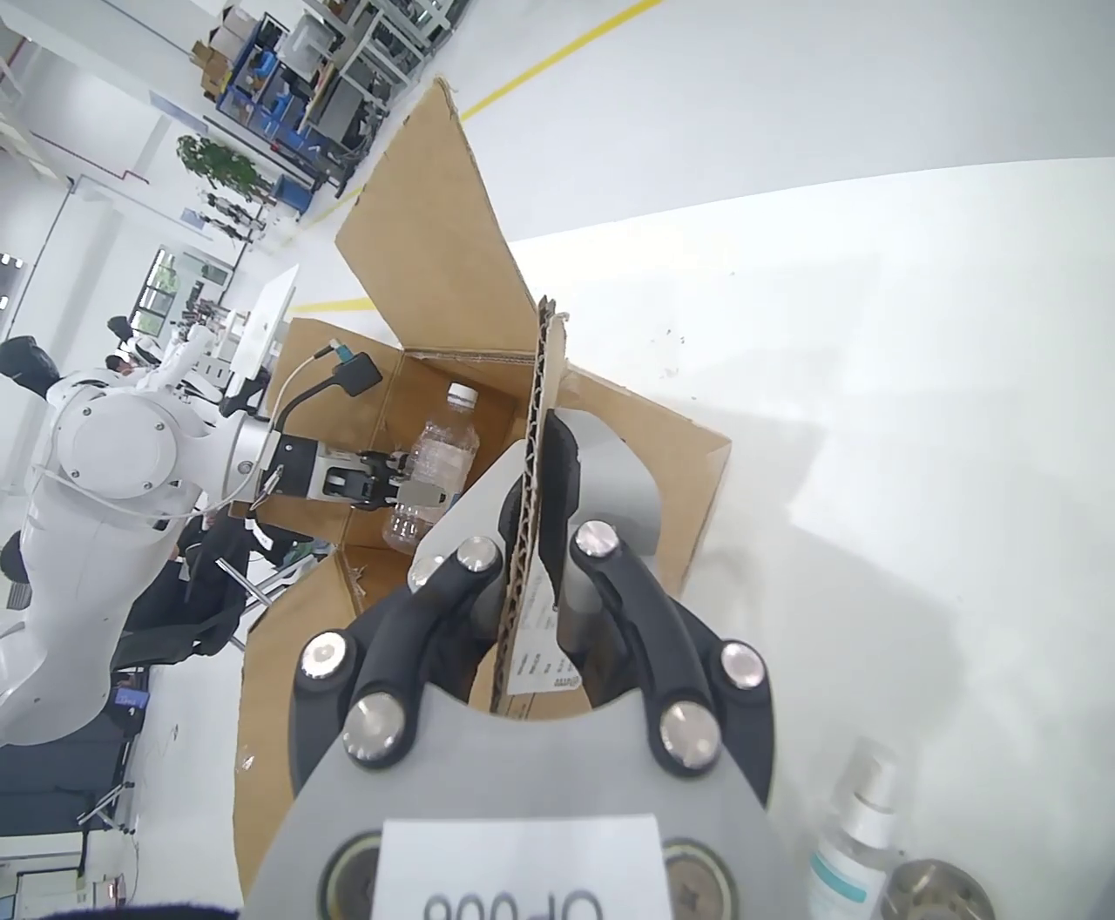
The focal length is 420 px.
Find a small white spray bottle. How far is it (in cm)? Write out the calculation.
Location: (849, 863)
Opposite edges: (827, 825), (890, 849)
Apparent size = √((890 − 827)² + (849 − 825)²) = 67 px
Real size ≈ 3.5 cm
Distance from the camera = focal length × real size / apparent size = 420 × 3.5 / 67 = 21.9 cm
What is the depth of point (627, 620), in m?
0.07
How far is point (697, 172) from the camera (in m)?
1.26
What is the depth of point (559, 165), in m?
1.82
